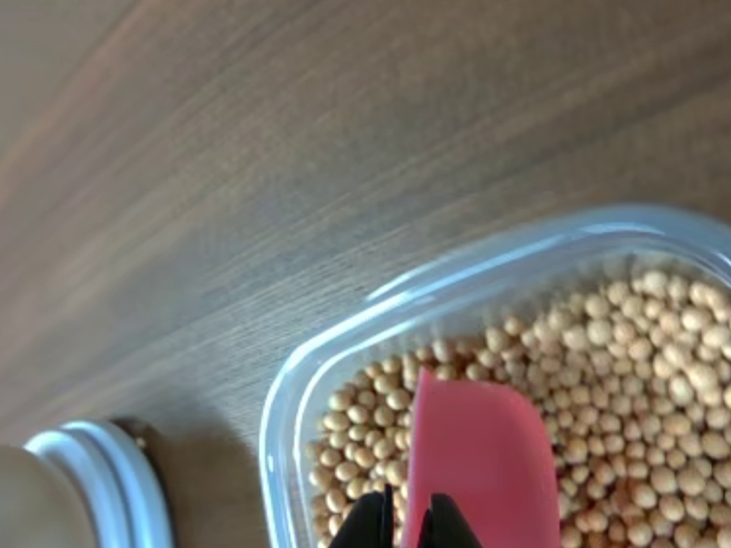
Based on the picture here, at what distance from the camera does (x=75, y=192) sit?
0.472 m

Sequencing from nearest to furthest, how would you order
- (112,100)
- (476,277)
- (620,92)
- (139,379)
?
(476,277) < (620,92) < (139,379) < (112,100)

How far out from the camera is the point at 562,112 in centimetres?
22.6

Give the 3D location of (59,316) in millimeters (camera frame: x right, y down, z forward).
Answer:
(-220, 31, 471)

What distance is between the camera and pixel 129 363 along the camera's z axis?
0.401 m

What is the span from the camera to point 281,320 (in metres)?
0.314

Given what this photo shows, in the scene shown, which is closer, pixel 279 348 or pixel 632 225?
pixel 632 225

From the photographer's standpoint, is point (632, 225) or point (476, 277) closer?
point (632, 225)

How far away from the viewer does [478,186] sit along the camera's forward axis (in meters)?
0.247

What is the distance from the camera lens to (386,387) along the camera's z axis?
190 millimetres

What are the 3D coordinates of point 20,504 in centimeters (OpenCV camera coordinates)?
(-16.2, 10.9, 30.5)

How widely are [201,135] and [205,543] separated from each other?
0.740ft

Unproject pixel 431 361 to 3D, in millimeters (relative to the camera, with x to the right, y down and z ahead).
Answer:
(20, 27, 189)

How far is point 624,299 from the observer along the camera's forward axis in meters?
0.164

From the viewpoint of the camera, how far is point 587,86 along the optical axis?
8.67 inches

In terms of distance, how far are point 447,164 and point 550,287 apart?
0.105 m

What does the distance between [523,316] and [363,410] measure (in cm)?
5.6

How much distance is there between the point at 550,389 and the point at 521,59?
13.1cm

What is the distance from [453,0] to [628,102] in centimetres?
9.3

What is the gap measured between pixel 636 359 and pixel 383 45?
0.614ft

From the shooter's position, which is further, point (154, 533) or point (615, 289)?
point (154, 533)

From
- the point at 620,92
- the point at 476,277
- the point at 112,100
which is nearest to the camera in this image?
the point at 476,277

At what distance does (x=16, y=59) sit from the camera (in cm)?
47.2
